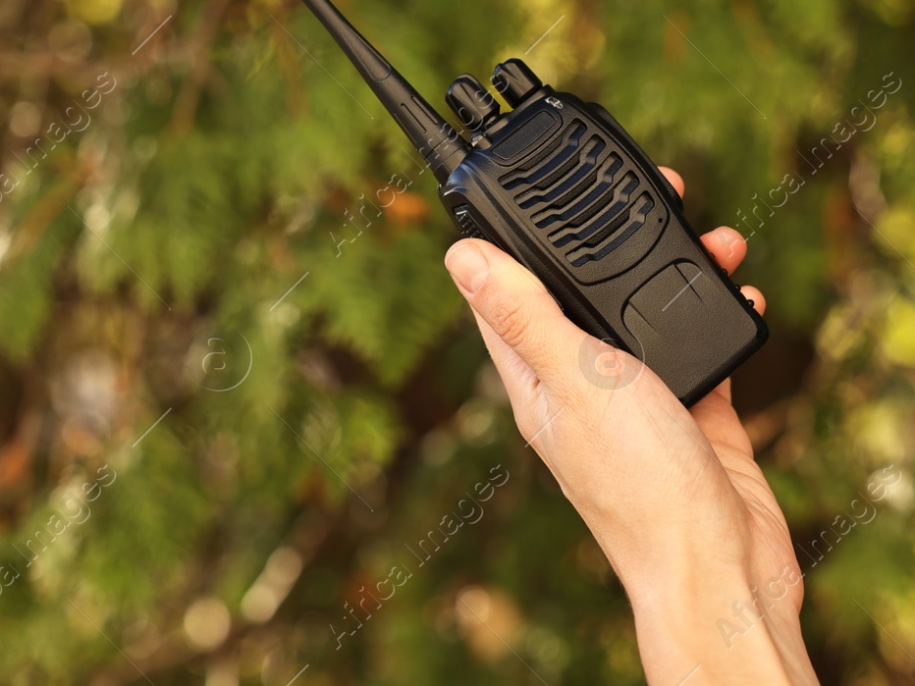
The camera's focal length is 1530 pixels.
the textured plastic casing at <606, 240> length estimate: 0.11 meters
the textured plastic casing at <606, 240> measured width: 0.05 meters
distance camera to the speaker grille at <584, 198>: 0.51 meters
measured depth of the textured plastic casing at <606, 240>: 0.51 meters
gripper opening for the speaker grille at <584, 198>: 0.04 meters
